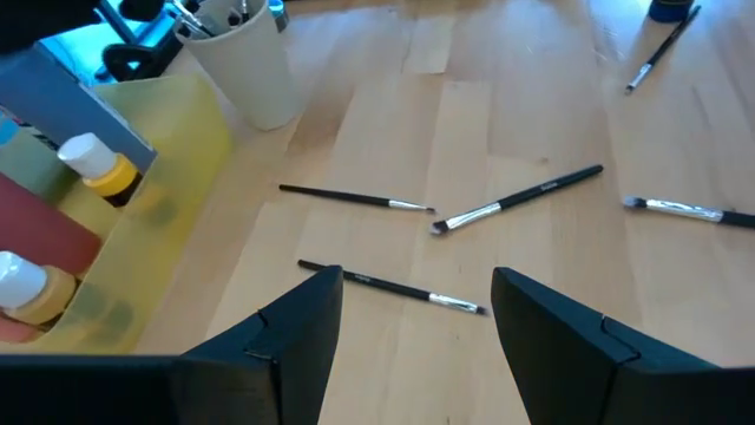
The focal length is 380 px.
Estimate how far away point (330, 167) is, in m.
0.34
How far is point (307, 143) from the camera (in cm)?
37.0
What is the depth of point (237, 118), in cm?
41.4
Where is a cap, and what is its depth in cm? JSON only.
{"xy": [85, 152], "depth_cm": 26.1}
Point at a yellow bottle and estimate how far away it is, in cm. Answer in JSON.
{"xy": [38, 288], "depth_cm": 22.1}
